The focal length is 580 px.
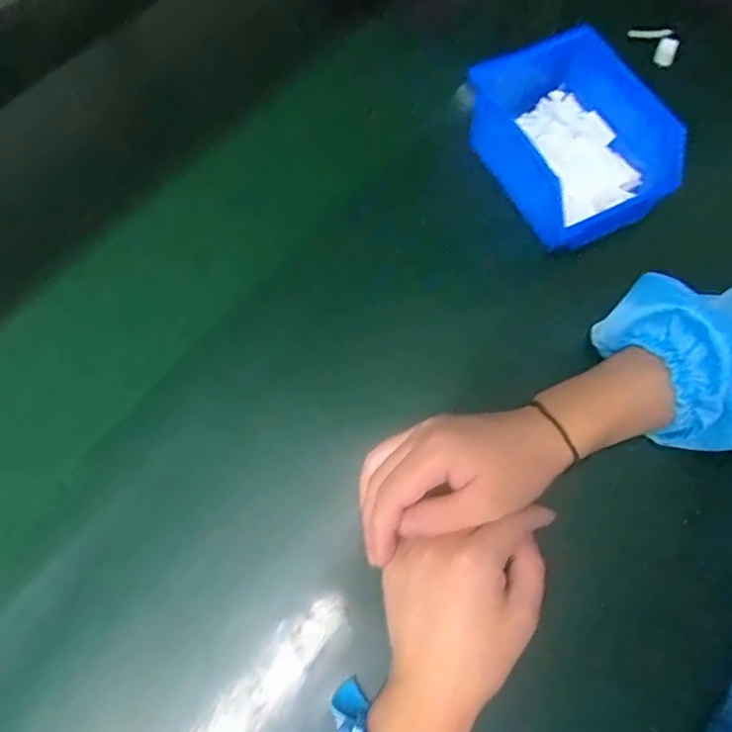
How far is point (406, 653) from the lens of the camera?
0.311 meters

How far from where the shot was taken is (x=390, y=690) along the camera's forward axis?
30.6 centimetres

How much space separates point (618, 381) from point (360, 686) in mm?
240

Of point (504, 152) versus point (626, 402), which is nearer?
point (626, 402)

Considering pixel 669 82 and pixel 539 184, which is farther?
pixel 669 82

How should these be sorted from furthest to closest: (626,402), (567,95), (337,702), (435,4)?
(435,4) → (567,95) → (626,402) → (337,702)

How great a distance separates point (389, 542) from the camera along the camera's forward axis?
1.064ft

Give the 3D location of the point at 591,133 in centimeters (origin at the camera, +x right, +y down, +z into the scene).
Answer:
(17.5, -18.1, 44.9)

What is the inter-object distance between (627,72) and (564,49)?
4.8cm

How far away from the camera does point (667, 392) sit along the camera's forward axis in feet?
1.139

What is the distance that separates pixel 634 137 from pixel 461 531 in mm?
318

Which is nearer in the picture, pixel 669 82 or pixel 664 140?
pixel 664 140

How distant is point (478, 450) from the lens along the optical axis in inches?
12.88

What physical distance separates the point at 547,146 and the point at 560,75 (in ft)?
0.168

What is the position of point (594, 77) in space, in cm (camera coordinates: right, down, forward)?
(17.1, -21.6, 43.4)

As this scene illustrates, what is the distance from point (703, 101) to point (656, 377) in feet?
1.290

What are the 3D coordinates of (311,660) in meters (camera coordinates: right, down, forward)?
(-0.032, 0.172, 0.339)

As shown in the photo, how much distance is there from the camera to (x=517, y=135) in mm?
407

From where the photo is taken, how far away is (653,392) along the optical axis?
0.350m

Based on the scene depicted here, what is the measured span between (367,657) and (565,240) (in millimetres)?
308

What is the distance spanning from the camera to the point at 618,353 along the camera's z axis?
0.372m

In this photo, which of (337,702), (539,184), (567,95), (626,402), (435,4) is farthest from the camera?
(435,4)

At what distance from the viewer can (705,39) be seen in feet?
1.613
